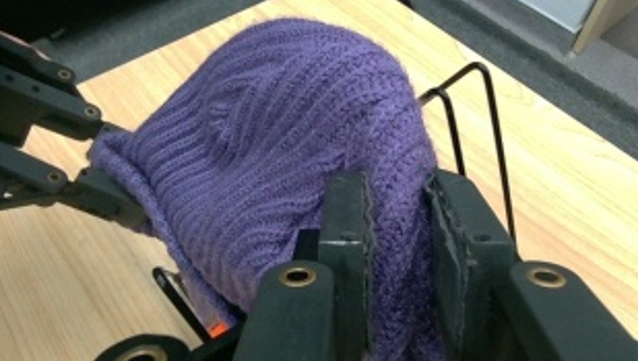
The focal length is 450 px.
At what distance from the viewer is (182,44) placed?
48.0cm

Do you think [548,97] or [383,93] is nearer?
[383,93]

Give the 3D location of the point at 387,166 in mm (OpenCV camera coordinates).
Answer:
(16, -3, 106)

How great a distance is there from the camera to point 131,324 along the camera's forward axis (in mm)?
314

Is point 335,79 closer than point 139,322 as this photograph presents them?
Yes

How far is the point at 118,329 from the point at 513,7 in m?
1.472

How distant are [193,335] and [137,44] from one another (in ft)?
4.323

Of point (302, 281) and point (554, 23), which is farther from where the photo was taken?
point (554, 23)

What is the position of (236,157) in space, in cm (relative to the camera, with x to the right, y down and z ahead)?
(-2.9, -0.8, 16.3)

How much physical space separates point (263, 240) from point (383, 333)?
50 millimetres

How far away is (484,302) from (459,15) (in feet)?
5.113

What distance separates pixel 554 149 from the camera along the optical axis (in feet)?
1.261

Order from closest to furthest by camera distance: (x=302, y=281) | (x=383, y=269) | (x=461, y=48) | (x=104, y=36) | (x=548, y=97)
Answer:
1. (x=302, y=281)
2. (x=383, y=269)
3. (x=461, y=48)
4. (x=548, y=97)
5. (x=104, y=36)

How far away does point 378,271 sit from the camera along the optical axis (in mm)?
92

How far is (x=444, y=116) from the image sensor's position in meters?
0.411

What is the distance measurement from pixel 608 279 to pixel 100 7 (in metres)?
1.489

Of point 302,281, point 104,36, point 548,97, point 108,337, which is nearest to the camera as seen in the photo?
point 302,281

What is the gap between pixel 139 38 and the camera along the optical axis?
4.721 feet

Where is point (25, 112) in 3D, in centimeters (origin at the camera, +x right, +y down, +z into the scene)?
(-13.6, -3.2, 22.0)

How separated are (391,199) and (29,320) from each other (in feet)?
1.033

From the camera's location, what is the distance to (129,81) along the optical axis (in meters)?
0.451

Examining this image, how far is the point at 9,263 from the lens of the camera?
0.343 meters

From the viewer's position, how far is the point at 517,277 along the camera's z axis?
6.6 cm
